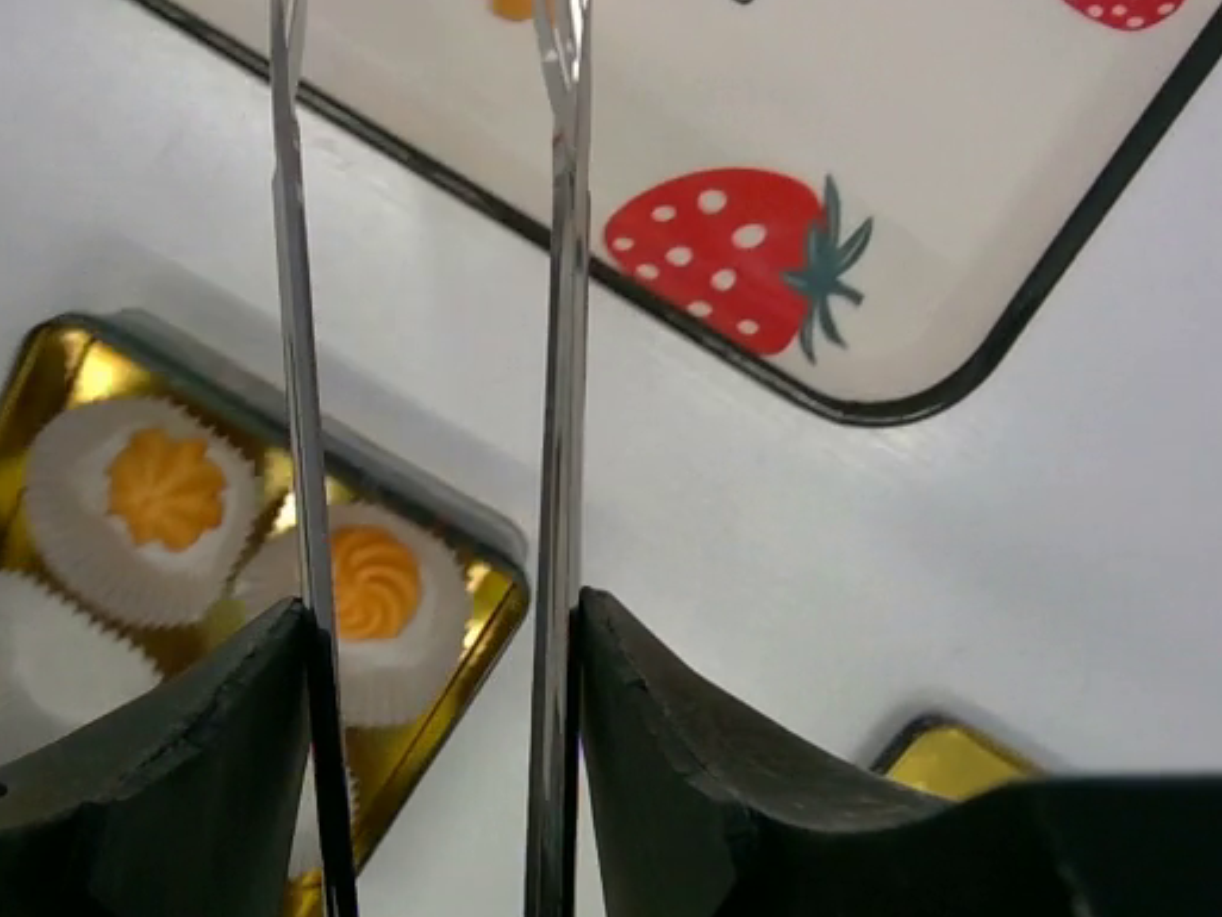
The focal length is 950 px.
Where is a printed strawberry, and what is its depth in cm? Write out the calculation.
Position in the image: (737, 246)
Edge pixels: (602, 239), (843, 273)
Size in pixels = sqrt((843 - 602)^2 + (273 - 239)^2) = 243 px
Physical size ≈ 7.9 cm
Distance = focal length * physical size / size in pixels = 950 * 7.9 / 243 = 30.9 cm
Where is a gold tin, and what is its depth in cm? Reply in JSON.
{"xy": [75, 356], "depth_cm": 28.2}
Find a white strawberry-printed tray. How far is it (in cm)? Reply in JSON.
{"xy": [873, 122], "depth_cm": 29.3}
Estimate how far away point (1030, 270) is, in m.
0.297
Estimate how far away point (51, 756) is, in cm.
8.6
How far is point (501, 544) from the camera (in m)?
0.305
